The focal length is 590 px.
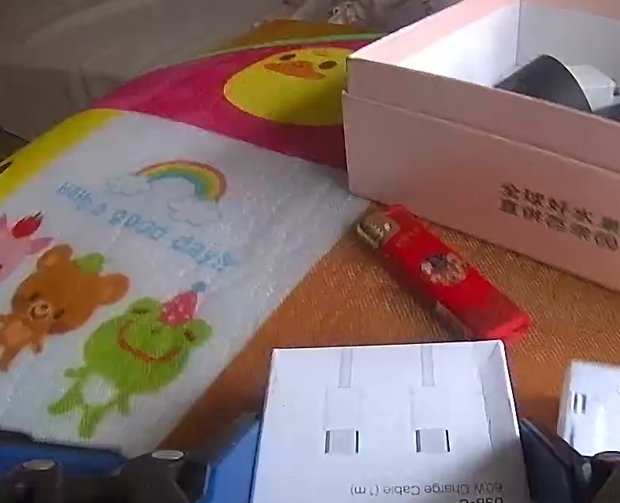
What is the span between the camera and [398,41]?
0.26m

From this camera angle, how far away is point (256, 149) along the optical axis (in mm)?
314

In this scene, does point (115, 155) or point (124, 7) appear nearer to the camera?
point (115, 155)

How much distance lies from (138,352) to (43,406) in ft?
0.14

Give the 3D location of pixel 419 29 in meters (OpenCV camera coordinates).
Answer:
(0.050, -0.107, 0.264)

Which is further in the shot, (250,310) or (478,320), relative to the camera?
(250,310)

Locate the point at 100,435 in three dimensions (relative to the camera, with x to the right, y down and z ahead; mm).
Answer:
(-71, 60, 181)

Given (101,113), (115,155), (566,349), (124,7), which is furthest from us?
(124,7)

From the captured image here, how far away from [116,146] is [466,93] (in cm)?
21.3

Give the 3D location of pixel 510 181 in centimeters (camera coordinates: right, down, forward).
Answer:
(7.4, -2.7, 20.8)

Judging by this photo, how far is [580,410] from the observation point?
147 mm

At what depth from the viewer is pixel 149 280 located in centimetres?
23.9

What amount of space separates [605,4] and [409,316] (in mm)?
251

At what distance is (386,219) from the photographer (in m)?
0.23

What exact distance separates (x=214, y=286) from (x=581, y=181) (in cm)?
14.5

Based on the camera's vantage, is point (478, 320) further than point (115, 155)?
No

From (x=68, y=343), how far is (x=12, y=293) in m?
0.05

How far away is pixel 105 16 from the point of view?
91.2cm

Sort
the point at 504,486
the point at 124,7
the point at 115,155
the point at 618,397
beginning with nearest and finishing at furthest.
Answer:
the point at 504,486 → the point at 618,397 → the point at 115,155 → the point at 124,7

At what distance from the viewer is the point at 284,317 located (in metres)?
0.21

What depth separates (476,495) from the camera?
10.9 centimetres

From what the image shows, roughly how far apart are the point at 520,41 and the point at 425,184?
18.7cm

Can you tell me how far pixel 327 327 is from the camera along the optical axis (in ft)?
0.68
